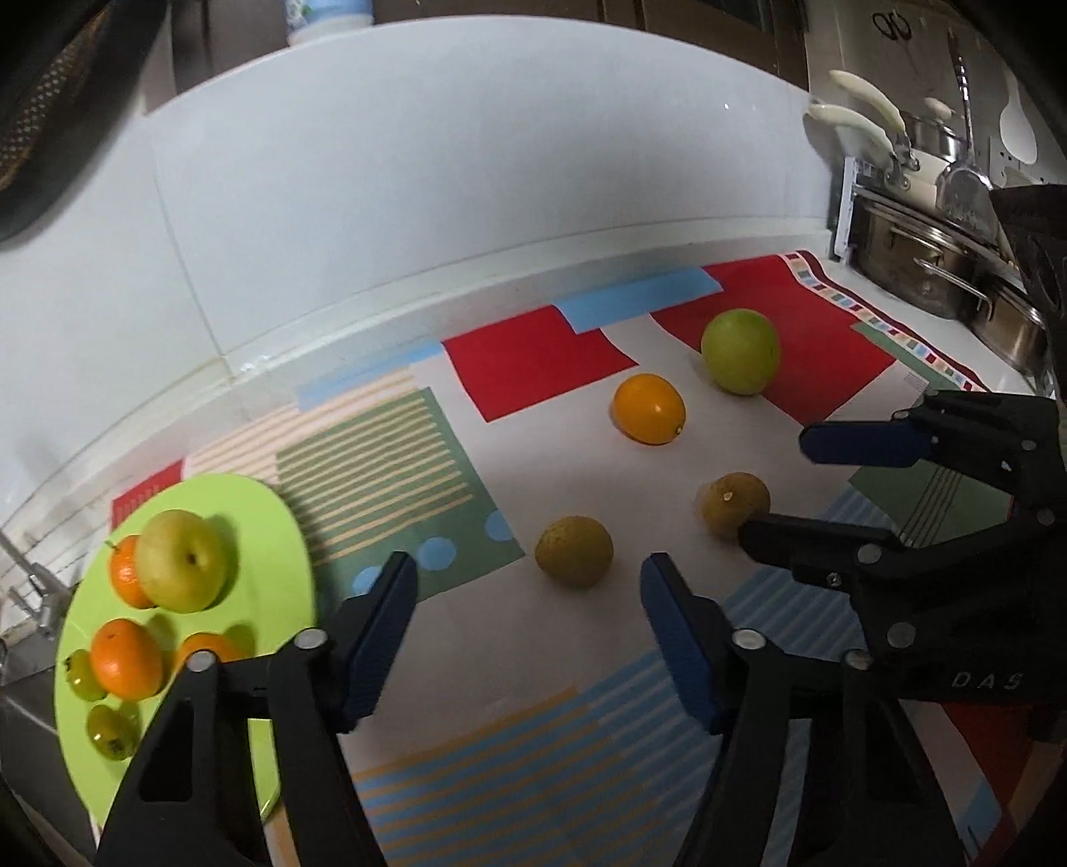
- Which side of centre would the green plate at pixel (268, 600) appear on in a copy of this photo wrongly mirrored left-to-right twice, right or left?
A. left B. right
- A. left
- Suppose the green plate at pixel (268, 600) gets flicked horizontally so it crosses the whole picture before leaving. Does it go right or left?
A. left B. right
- B. right
